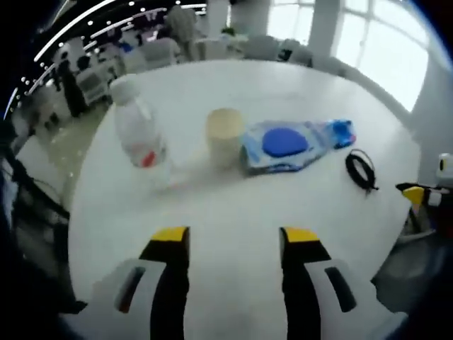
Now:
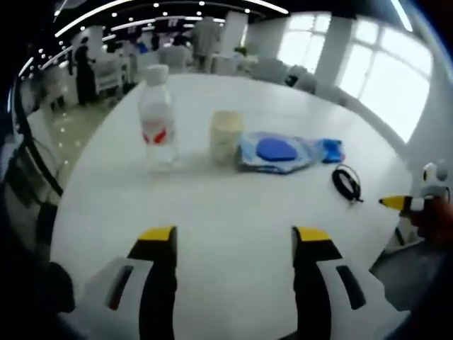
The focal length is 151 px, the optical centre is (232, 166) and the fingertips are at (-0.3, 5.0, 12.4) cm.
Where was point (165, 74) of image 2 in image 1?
[135, 87]
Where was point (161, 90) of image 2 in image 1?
[136, 106]
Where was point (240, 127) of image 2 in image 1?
[239, 127]
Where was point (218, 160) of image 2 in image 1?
[222, 166]
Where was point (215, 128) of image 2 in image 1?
[212, 137]
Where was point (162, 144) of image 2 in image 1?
[154, 166]
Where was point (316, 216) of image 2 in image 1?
[331, 214]
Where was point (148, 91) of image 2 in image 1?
[122, 111]
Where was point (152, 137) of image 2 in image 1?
[140, 162]
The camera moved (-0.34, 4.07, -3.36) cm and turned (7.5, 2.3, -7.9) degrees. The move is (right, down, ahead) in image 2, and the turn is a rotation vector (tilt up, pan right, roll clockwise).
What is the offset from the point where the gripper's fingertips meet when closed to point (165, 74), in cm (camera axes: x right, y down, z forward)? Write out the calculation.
Same point in image 1: (135, 87)
Lens distortion: too large to triangulate
Estimated depth ≈ 15.5 cm
Right of the camera ≈ -8.7 cm
Down from the camera ≈ -11.9 cm
From the fingertips = (right, down, depth) - fingertips = (-8.7, -11.9, 15.5) - (-0.3, 5.0, 12.4) = (-8.4, -16.9, 3.1) cm
Would closing now pinch that exact spot? no
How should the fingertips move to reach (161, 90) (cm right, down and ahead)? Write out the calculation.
Same point in image 1: (136, 106)
Lens distortion: too large to triangulate
Estimated depth ≈ 16.4 cm
Right of the camera ≈ -9.3 cm
Down from the camera ≈ -10.0 cm
From the fingertips = (right, down, depth) - fingertips = (-9.3, -10.0, 16.4) - (-0.3, 5.0, 12.4) = (-9.0, -15.0, 4.0) cm
Would closing now pinch that exact spot? no
